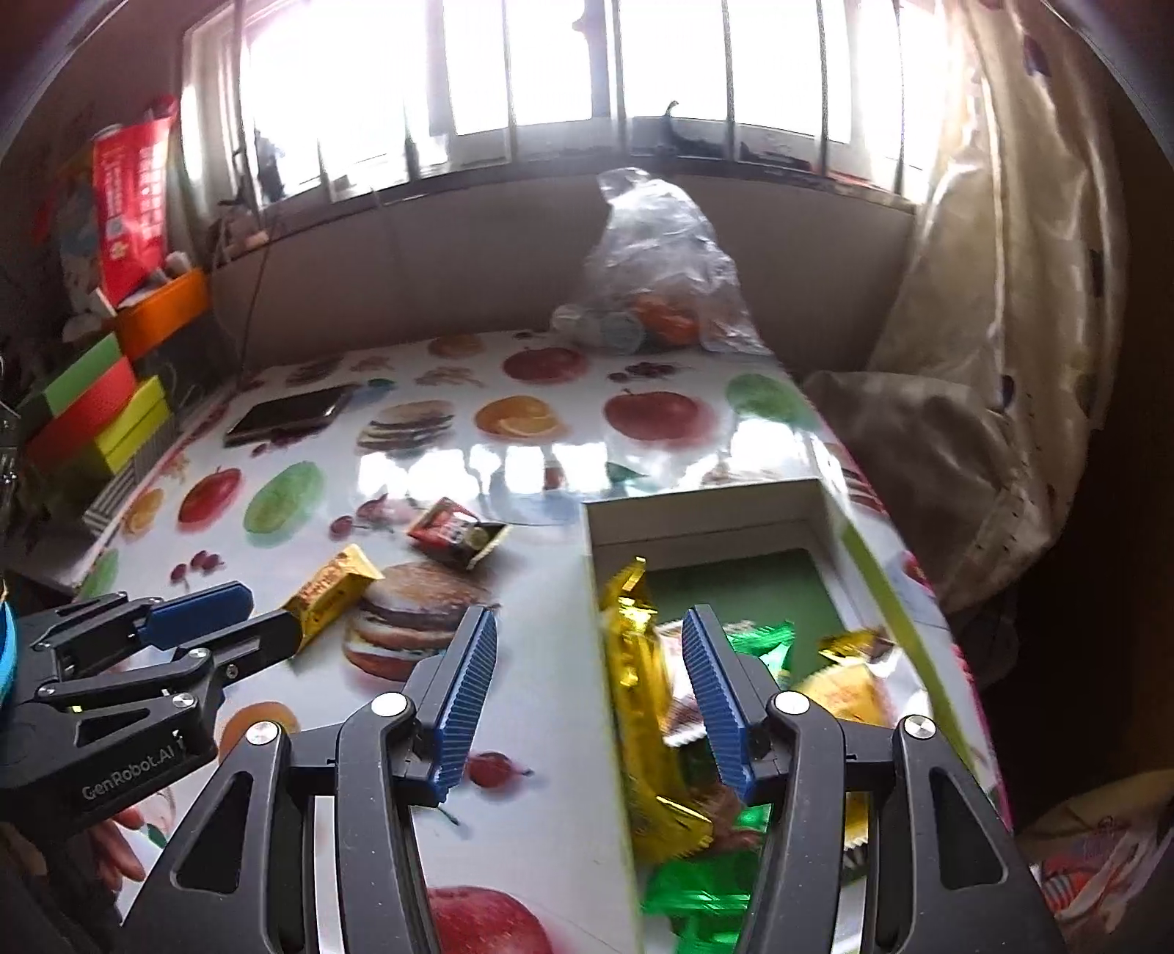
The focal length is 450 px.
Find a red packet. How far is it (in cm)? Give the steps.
Position in the image: (456, 533)
Endpoints: (441, 564), (466, 508)
Span in pixels = √((466 - 441)² + (564 - 508)²) = 61 px
Actual span ≈ 3.8 cm
Distance from the camera = focal length · actual span / span in pixels = 450 · 3.8 / 61 = 28.0 cm
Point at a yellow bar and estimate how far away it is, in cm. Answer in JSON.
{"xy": [334, 595], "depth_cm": 22.9}
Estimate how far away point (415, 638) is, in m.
0.224
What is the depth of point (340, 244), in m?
0.490
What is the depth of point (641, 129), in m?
0.438
